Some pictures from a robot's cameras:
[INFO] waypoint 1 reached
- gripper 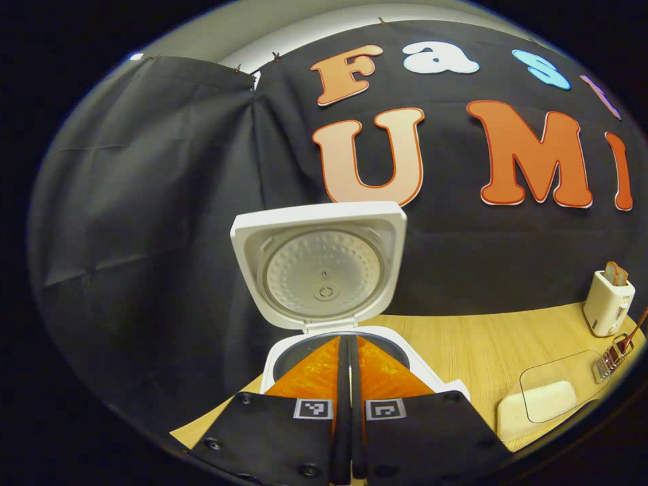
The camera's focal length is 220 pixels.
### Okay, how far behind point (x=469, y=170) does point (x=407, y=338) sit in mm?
145 mm.

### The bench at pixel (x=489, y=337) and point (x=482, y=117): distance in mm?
654 mm.

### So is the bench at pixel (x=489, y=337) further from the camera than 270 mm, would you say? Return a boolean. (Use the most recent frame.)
True

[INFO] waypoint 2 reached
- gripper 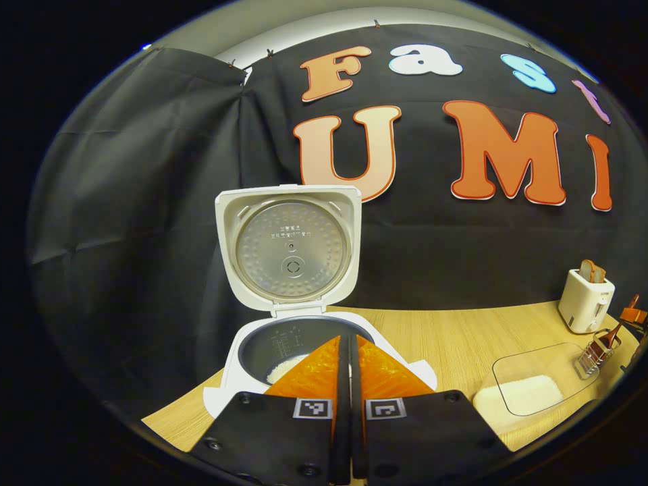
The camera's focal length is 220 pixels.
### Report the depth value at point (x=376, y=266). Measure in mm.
598 mm.

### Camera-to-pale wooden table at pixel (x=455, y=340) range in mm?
438 mm.

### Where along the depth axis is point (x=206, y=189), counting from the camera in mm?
647 mm.

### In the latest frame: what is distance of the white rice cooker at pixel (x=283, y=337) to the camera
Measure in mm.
364 mm.

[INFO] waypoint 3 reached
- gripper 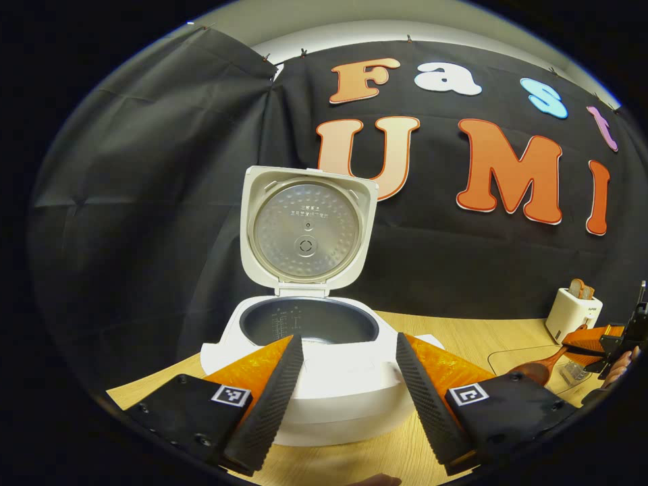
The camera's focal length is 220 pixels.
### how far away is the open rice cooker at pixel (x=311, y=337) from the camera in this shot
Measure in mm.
405 mm.

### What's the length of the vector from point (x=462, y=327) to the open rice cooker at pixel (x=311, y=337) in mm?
468 mm.

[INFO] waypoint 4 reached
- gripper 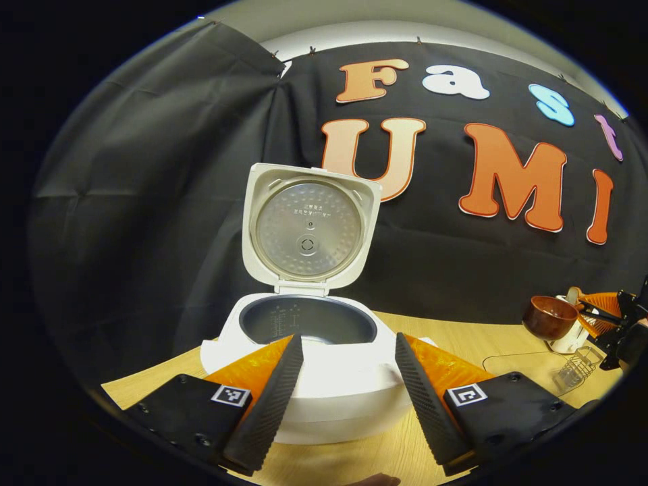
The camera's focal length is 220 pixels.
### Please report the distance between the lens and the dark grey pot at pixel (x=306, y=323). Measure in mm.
401 mm.

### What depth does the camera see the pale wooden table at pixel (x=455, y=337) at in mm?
489 mm.

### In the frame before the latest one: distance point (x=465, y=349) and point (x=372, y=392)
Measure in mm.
483 mm.

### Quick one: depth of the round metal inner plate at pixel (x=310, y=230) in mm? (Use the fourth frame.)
385 mm.

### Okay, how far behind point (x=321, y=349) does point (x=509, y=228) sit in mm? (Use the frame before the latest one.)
272 mm.

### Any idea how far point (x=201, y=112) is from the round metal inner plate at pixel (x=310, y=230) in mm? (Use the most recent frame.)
622 mm.

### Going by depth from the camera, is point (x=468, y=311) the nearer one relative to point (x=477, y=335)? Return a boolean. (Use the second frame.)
False

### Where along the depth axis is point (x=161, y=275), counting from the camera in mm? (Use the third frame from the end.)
507 mm.

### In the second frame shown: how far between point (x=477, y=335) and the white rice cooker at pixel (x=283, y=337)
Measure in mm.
504 mm.

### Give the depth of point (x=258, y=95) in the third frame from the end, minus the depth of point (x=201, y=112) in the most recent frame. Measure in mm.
167 mm.

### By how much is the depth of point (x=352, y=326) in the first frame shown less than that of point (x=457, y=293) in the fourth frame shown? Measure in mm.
180 mm.

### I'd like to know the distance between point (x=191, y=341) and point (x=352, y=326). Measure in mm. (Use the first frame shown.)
520 mm.

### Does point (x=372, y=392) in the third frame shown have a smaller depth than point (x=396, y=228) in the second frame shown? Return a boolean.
True

